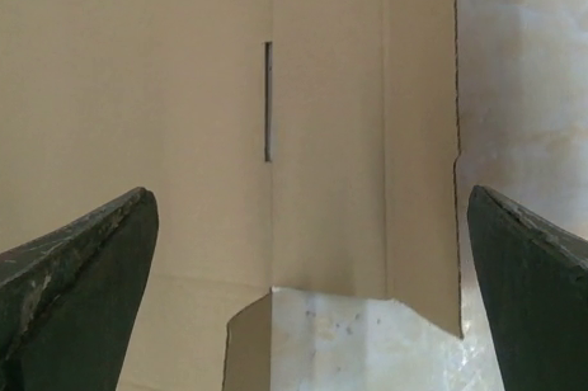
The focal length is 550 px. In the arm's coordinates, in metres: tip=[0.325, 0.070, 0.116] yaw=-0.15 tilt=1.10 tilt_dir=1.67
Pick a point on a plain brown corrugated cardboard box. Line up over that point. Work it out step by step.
Plain brown corrugated cardboard box: pixel (193, 51)
Where the gripper would land: (407, 205)
Offset right in the image ≈ -0.123 m
Offset up in the image ≈ 0.085 m
Image right, in the arm's axes = (cos(yaw), sin(yaw)) = (cos(-0.15), sin(-0.15)) = (0.989, -0.149)
Image up, in the arm's axes = (-sin(yaw), cos(yaw)) = (0.149, 0.989)
Move = offset right * image right + offset up * image up = -0.123 * (0.989, -0.149) + 0.085 * (0.149, 0.989) = (-0.109, 0.102) m
Goal = tip + move = (0.325, 0.070) + (-0.109, 0.102) = (0.216, 0.172) m
Distance to move = sqrt((-0.109)^2 + 0.102^2) = 0.149 m
Lined up already (within 0.02 m)? 0.149 >= 0.02, so no
